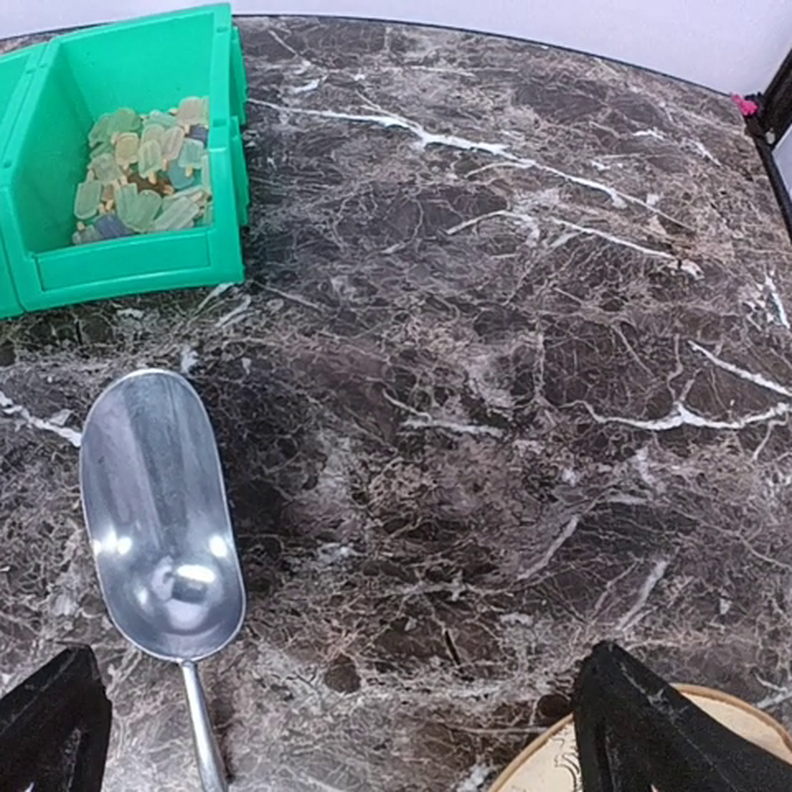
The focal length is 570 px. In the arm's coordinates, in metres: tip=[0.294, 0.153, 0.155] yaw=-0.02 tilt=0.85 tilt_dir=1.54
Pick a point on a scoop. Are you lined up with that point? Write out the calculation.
Scoop: pixel (150, 474)
Spot straight below the gripper: (340, 650)
Error right in the picture ≈ -0.072 m
Error up in the picture ≈ 0.067 m
Picture right, in the arm's axes = (cos(yaw), sin(yaw)) = (cos(-0.02), sin(-0.02)) = (1.000, -0.020)
Picture up, in the arm's axes = (-sin(yaw), cos(yaw)) = (0.020, 1.000)
Move = error right × picture right + error up × picture up = -0.072 × (1.000, -0.020) + 0.067 × (0.020, 1.000) = (-0.071, 0.068) m
New position = tip + move = (0.294, 0.153) + (-0.071, 0.068) = (0.223, 0.221) m
Distance to move = √((-0.071)² + 0.068²) = 0.098 m
Lined up (within 0.02 m)? 0.098 ≥ 0.02, so no
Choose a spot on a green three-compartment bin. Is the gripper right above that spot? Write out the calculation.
Green three-compartment bin: pixel (33, 99)
Spot straight below the gripper: (340, 650)
Error right in the picture ≈ -0.169 m
Error up in the picture ≈ 0.265 m
Picture right, in the arm's axes = (cos(yaw), sin(yaw)) = (cos(-0.02), sin(-0.02)) = (1.000, -0.020)
Picture up, in the arm's axes = (-sin(yaw), cos(yaw)) = (0.020, 1.000)
Move = error right × picture right + error up × picture up = -0.169 × (1.000, -0.020) + 0.265 × (0.020, 1.000) = (-0.164, 0.268) m
New position = tip + move = (0.294, 0.153) + (-0.164, 0.268) = (0.130, 0.421) m
Distance to move = √((-0.164)² + 0.268²) = 0.314 m
Lined up (within 0.02 m)? 0.314 ≥ 0.02, so no
